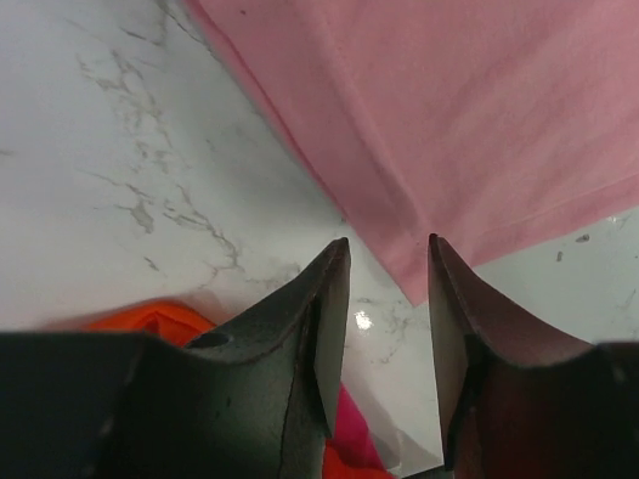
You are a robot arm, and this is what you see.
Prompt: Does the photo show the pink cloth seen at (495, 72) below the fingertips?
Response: No.

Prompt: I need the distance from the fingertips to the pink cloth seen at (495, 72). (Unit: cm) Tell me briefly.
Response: 6.2 cm, roughly.

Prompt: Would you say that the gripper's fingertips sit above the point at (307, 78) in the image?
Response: No.

